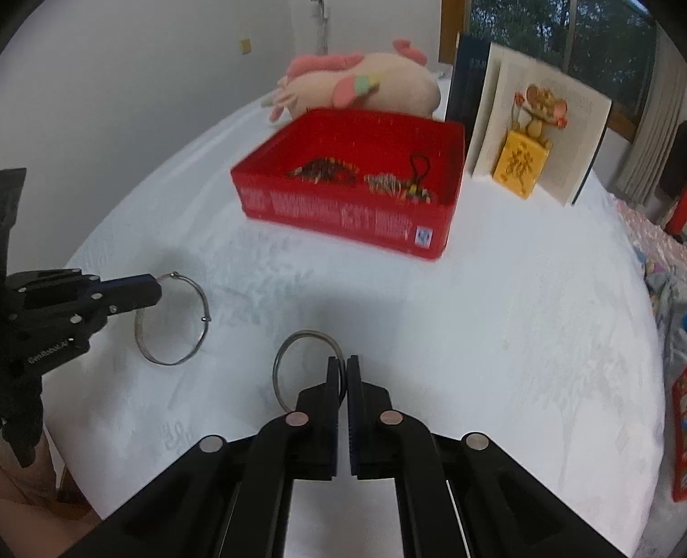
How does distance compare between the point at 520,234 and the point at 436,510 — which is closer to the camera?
the point at 436,510

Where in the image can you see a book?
(576, 128)

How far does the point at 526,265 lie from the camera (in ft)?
0.842

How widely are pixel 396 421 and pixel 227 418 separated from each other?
165 millimetres

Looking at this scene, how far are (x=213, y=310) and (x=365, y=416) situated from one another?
212 millimetres

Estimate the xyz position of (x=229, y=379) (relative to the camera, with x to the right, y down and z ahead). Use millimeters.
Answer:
(-94, 82, 202)

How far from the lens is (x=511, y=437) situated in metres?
0.155

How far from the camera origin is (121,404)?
0.184m

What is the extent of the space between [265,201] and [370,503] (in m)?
0.302

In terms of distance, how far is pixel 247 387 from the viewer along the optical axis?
0.651 ft

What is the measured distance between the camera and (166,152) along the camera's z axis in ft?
2.653

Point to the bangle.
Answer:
[173, 320]

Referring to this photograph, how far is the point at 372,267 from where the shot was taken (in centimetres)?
26.5

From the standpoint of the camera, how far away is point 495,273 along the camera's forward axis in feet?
0.826

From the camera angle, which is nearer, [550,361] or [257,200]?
[550,361]

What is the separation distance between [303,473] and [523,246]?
321mm

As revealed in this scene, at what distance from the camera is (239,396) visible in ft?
0.634

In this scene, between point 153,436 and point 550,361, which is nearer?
point 153,436

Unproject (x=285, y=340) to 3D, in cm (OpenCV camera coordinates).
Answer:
(-4.8, 5.1, 22.3)
